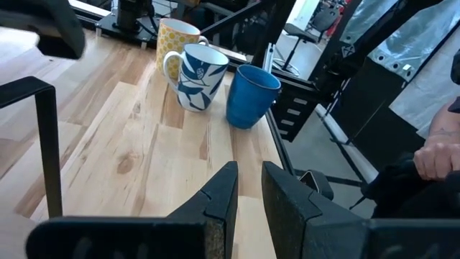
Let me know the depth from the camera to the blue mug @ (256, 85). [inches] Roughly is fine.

16 inches

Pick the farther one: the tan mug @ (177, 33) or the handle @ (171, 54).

the tan mug

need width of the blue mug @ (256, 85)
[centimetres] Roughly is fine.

8 centimetres

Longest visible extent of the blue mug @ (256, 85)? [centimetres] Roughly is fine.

12 centimetres

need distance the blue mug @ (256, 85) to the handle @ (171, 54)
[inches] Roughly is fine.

6 inches

